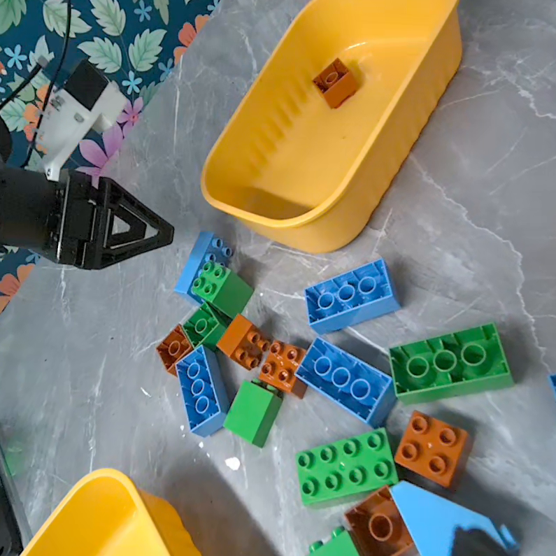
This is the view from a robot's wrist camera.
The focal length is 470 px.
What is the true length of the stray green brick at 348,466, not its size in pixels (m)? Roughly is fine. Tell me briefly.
The longest side of the stray green brick at 348,466 is approximately 0.06 meters.

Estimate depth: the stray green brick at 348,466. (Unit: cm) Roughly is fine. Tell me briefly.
From the viewpoint of this photo, the stray green brick at 348,466 is 29 centimeters away.

